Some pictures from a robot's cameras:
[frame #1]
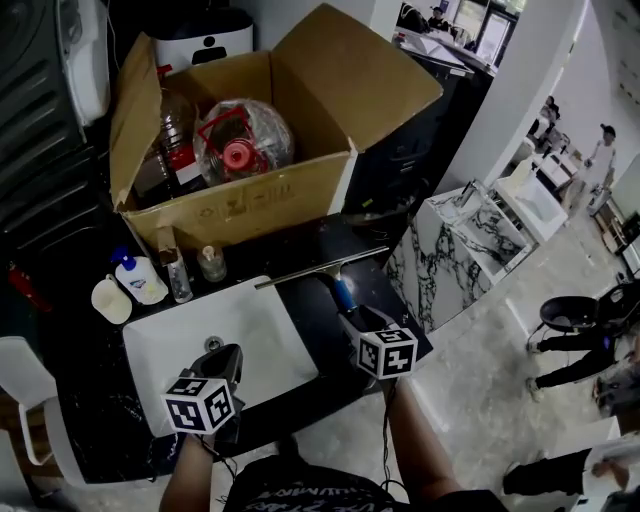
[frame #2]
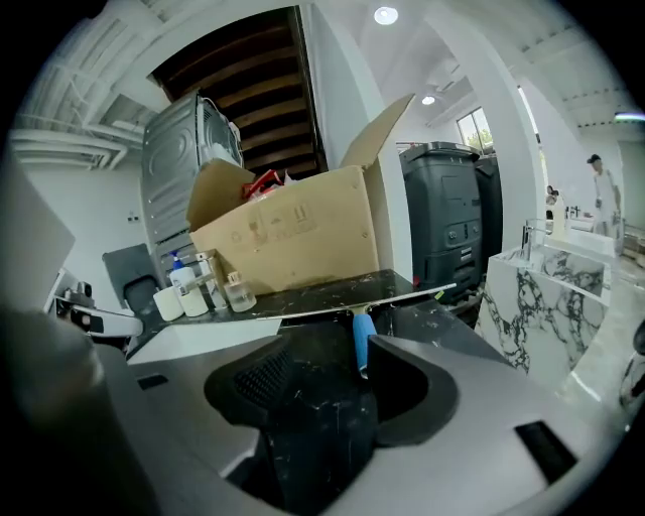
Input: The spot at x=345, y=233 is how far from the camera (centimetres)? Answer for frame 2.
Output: 38.3
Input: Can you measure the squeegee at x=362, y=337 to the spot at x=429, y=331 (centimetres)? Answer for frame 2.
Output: 10.4
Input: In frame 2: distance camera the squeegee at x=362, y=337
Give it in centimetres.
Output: 17.4
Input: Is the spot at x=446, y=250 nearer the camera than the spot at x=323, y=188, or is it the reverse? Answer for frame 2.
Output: spot at x=323, y=188
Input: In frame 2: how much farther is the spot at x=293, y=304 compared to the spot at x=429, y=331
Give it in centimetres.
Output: 17.0
